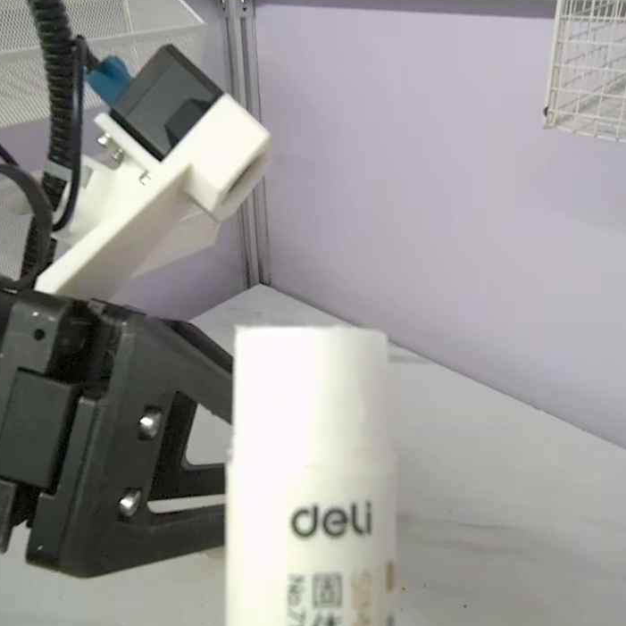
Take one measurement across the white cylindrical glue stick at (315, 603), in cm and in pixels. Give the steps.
True span ≈ 2.1 cm
Opposite edges: (226, 603), (388, 603)
Span in pixels = 388 - 226 = 162 px
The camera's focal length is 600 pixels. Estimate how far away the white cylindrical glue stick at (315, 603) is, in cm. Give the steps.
Distance = focal length × true span / span in pixels = 600 × 2.1 / 162 = 7.8 cm
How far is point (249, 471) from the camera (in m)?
0.079
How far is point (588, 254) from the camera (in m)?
0.582
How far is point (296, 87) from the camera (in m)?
0.778
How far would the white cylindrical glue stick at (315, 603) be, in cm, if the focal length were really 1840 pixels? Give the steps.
Distance = focal length × true span / span in pixels = 1840 × 2.1 / 162 = 23.9 cm
